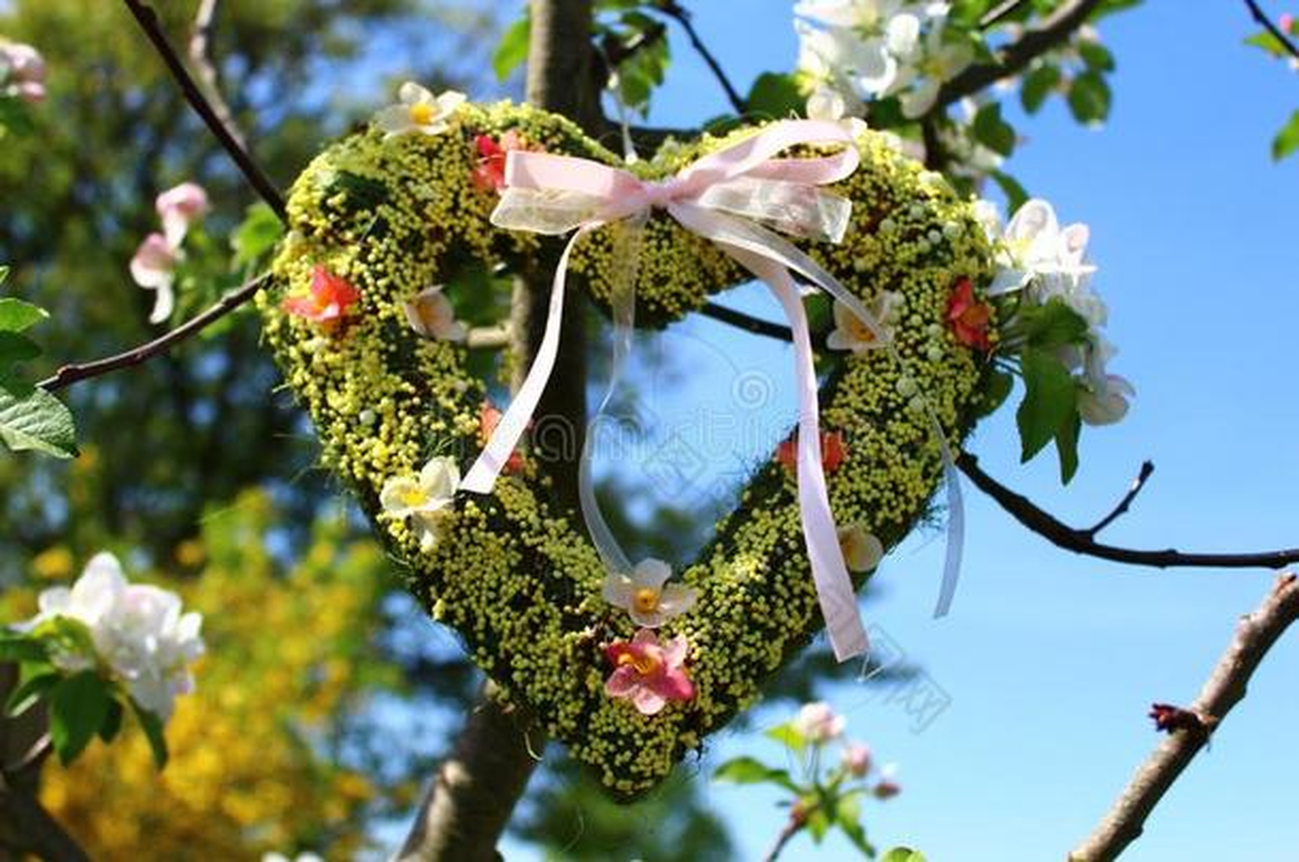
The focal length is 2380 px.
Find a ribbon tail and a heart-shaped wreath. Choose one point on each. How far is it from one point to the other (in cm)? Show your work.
Ribbon tail: pixel (812, 475), depth: about 78.7 cm
Heart-shaped wreath: pixel (535, 548), depth: about 79.6 cm
Difference across the image: about 9.5 cm
Depth difference = 79.6 - 78.7 = 0.9 cm
Straight-line distance = sqrt(difference across the image^2 + depth difference^2) = sqrt(9.5^2 + 0.9^2) = 9.5 cm
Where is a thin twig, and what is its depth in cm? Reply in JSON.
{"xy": [156, 343], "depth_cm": 87.8}
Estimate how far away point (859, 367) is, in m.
0.83
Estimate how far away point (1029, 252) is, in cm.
87.4
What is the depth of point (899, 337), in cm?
82.7
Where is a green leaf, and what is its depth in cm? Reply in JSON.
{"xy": [1044, 401], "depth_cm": 82.9}
